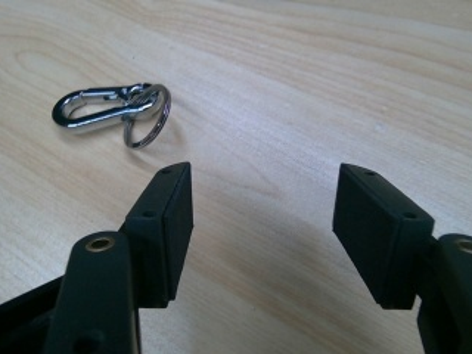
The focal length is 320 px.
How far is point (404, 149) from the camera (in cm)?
13.4
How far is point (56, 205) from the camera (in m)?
0.13
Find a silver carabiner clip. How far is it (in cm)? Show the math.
Position in the image: (142, 99)
Edges: (57, 124), (169, 112)
Size in the image = √((169 − 57)² + (124 − 112)²) = 113 px
Physical size ≈ 5.0 cm
Distance from the camera = focal length × physical size / size in the image = 320 × 5.0 / 113 = 14.2 cm
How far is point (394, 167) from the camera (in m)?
0.13
